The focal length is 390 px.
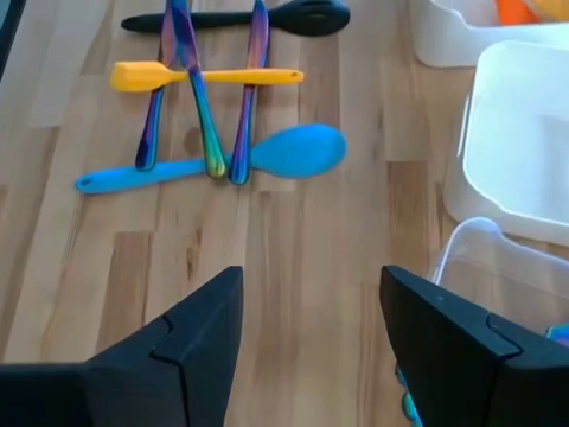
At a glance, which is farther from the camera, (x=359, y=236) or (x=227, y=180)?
(x=227, y=180)

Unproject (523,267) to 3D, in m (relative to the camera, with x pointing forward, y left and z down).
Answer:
(0.327, -0.204, 0.046)

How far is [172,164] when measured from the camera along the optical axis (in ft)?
1.26

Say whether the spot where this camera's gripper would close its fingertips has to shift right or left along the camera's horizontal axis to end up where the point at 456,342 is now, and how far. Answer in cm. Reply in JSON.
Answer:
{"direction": "right", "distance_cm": 2.2}

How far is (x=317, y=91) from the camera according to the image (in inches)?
16.01

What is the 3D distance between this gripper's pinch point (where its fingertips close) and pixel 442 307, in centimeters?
3.9

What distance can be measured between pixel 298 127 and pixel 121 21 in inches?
10.66

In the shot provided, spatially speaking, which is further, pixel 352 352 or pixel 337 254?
pixel 337 254

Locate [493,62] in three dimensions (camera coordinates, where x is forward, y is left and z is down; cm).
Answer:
(31.3, -17.1, -12.4)

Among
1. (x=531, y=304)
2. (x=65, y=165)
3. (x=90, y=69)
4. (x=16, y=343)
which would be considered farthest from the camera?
(x=90, y=69)

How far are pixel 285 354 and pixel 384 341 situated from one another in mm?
85

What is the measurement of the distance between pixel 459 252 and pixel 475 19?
261 millimetres

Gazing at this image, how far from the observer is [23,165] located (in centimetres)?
41.3

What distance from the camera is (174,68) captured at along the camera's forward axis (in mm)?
424

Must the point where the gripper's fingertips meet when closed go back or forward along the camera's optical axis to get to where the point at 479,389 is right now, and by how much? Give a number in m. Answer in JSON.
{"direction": "back", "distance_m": 0.046}

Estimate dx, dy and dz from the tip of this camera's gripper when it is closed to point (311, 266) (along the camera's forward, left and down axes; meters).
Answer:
(0.239, -0.015, 0.029)

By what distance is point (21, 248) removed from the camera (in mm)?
381

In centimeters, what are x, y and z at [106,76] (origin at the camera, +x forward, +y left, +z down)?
(44.0, 20.8, -15.9)

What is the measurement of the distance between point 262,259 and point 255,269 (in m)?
0.01

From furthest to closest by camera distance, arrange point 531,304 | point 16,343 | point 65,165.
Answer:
point 65,165
point 16,343
point 531,304

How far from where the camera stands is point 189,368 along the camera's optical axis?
0.195 ft

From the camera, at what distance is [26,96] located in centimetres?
44.3

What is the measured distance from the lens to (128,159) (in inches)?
15.82

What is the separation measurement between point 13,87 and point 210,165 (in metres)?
0.28

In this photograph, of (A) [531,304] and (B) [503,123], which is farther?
(B) [503,123]

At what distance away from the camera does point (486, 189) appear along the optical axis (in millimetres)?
352

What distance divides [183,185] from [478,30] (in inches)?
12.27
